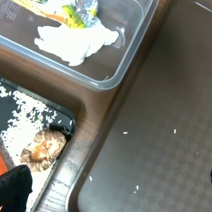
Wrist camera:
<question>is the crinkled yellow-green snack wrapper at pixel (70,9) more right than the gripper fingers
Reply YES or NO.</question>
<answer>NO</answer>
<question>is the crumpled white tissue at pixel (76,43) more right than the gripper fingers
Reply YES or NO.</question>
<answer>NO</answer>
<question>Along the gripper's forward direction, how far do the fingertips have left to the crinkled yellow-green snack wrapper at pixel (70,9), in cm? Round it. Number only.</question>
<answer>17</answer>
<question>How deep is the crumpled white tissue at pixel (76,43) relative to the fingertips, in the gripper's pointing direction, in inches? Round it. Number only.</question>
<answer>8</answer>
